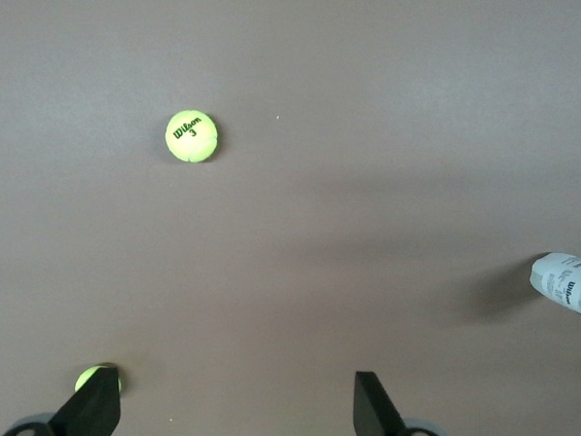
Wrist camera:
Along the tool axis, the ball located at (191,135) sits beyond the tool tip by 0.36 metres.
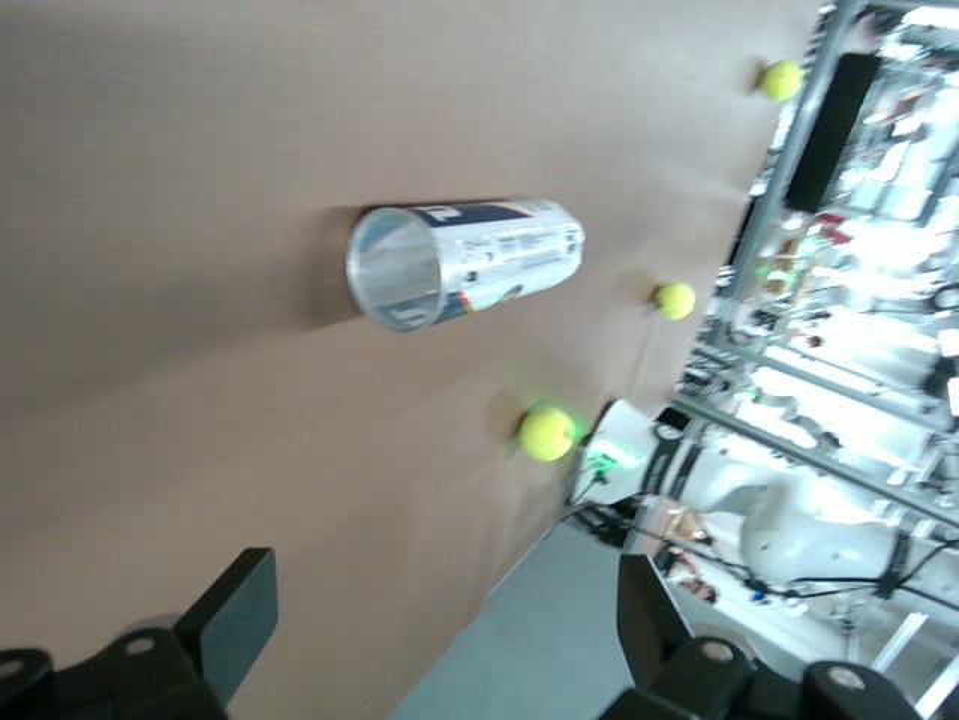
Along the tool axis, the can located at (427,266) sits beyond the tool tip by 0.20 metres.
